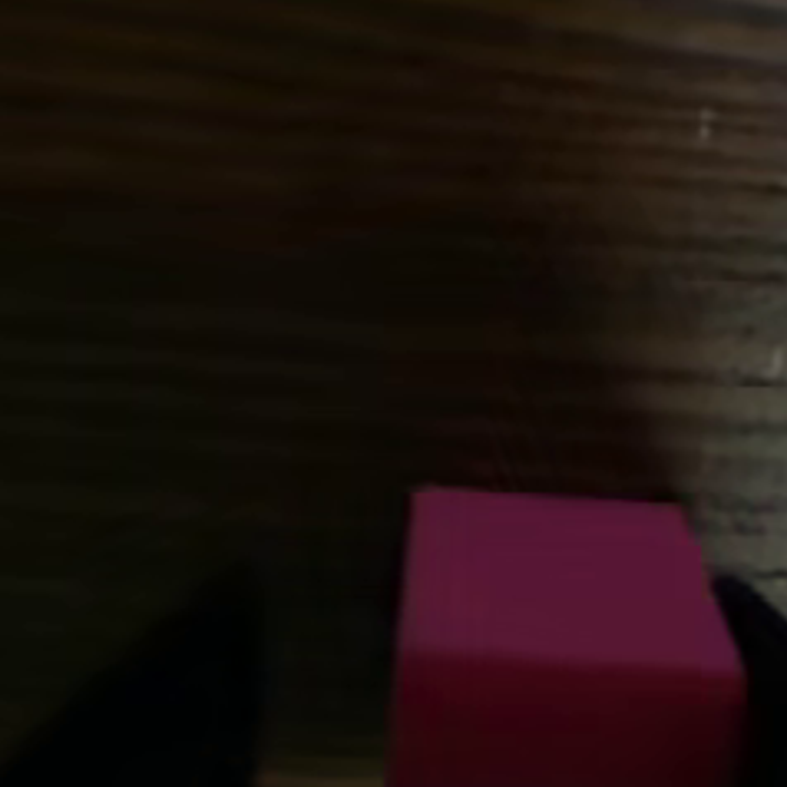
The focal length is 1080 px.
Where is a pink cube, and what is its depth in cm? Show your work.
Pixel: (567, 676)
Opposite edges: (397, 661), (741, 677)
Size in the image = √((741 − 397)² + (677 − 661)²) = 344 px
True size ≈ 2.5 cm
Depth = focal length × true size / size in the image = 1080 × 2.5 / 344 = 7.8 cm
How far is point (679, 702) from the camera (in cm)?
7.5
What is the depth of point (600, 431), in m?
0.101
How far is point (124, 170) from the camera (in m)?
0.097
